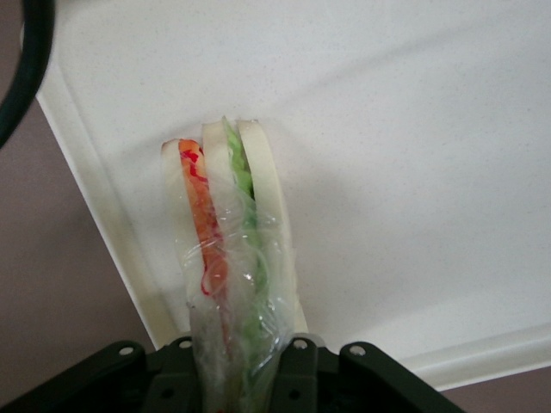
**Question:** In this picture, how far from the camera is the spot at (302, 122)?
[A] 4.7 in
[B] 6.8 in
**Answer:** [B]

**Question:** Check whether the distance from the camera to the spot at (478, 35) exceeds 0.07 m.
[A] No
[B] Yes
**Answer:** [B]

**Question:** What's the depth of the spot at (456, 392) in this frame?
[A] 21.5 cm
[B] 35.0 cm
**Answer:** [A]

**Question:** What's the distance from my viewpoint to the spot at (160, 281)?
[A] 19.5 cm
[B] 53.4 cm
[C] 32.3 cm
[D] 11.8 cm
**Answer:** [A]

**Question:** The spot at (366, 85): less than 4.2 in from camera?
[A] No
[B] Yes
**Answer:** [A]

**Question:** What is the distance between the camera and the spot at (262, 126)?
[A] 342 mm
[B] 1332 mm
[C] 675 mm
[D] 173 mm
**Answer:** [D]

